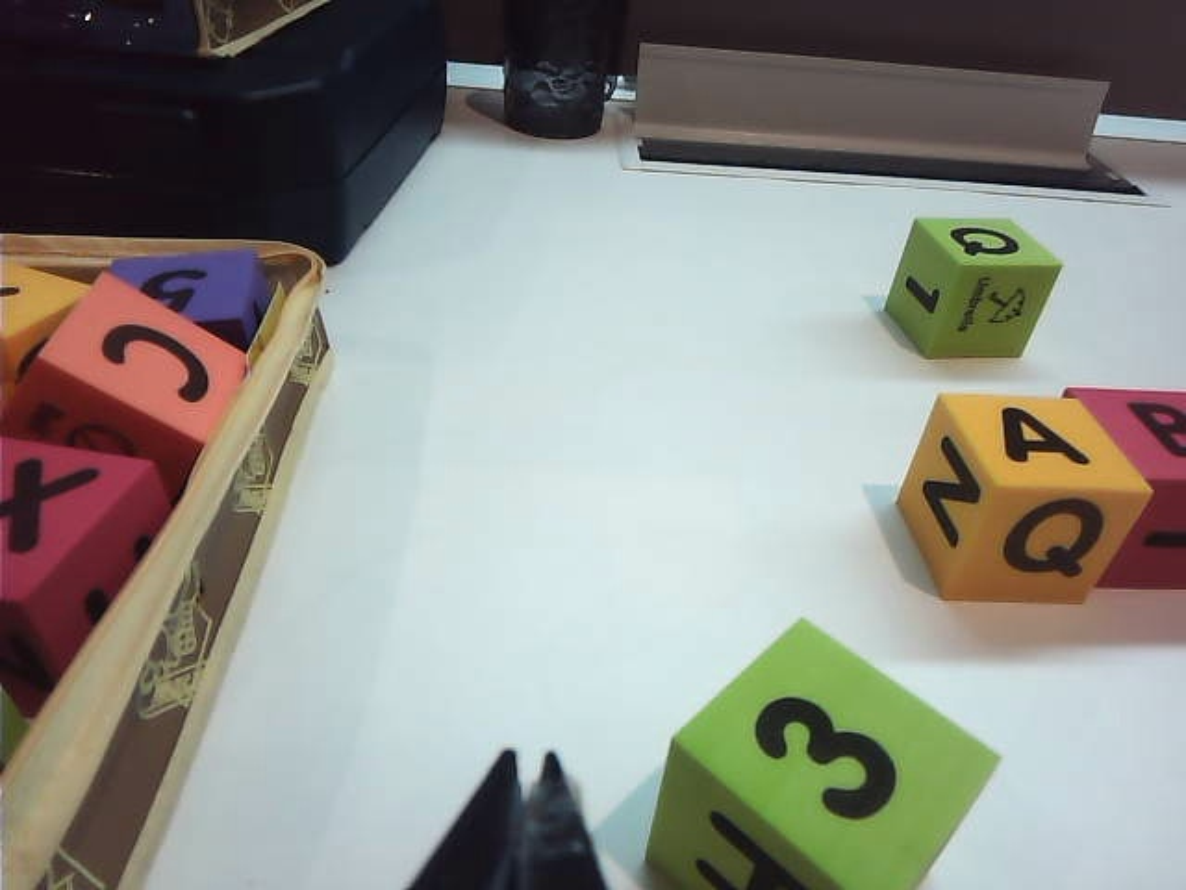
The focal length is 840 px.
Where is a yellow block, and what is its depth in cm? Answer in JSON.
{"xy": [1023, 494], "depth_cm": 25.5}
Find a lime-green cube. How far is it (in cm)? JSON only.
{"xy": [818, 781], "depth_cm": 17.0}
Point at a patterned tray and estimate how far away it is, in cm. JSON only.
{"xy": [165, 614], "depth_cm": 19.5}
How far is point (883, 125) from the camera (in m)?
0.67
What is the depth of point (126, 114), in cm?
36.7
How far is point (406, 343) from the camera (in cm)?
38.1
